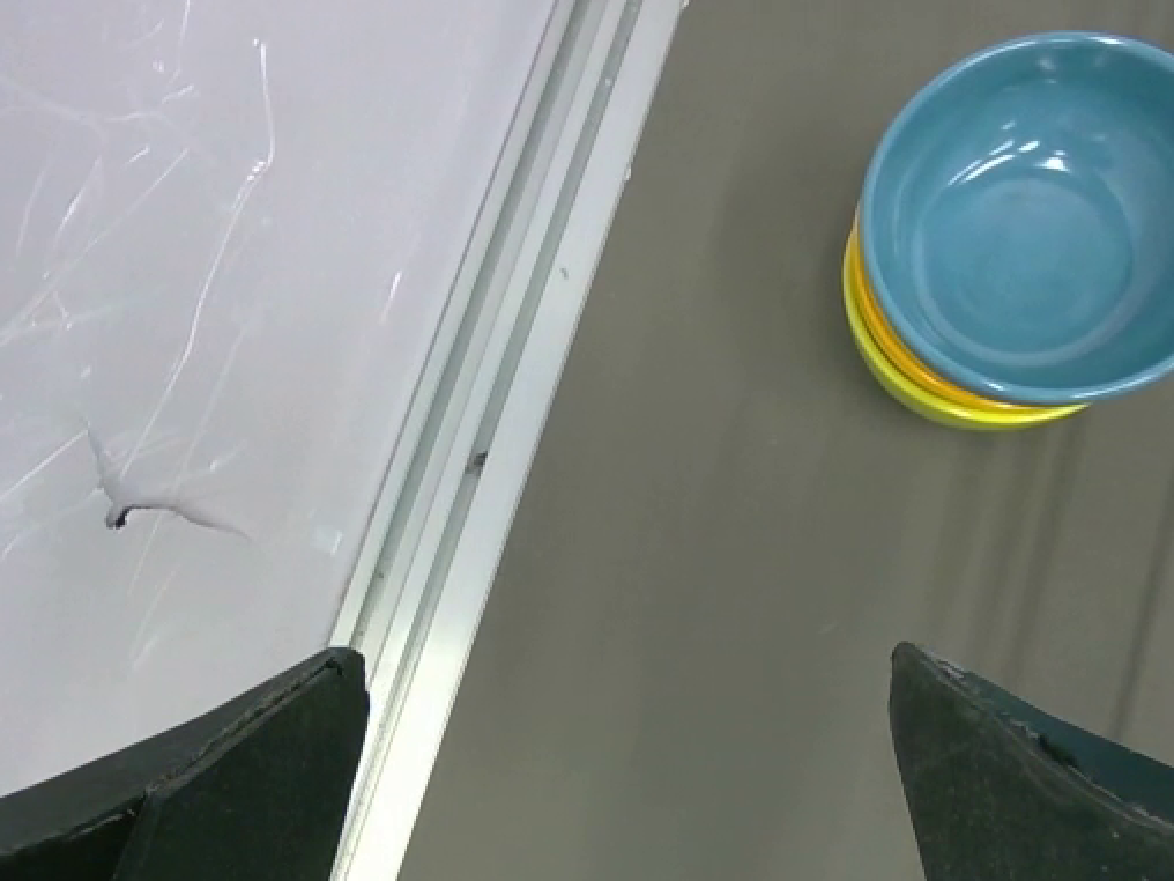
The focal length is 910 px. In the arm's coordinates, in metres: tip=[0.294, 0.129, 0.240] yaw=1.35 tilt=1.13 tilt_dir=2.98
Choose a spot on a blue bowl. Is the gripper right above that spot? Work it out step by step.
Blue bowl: at (1064, 195)
Spot straight below the gripper: (698, 736)
Offset right in the picture ≈ 0.133 m
Offset up in the picture ≈ 0.175 m
Picture right, in the arm's axes = (cos(yaw), sin(yaw)) = (cos(1.35), sin(1.35)) = (0.219, 0.976)
Picture up, in the arm's axes = (-sin(yaw), cos(yaw)) = (-0.976, 0.219)
Move = offset right * picture right + offset up * picture up = 0.133 * (0.219, 0.976) + 0.175 * (-0.976, 0.219) = (-0.142, 0.168) m
Goal = tip + move = (0.294, 0.129) + (-0.142, 0.168) = (0.152, 0.297) m
Distance to move = sqrt((-0.142)^2 + 0.168^2) = 0.220 m
Lined up (within 0.02 m)? 0.220 >= 0.02, so no
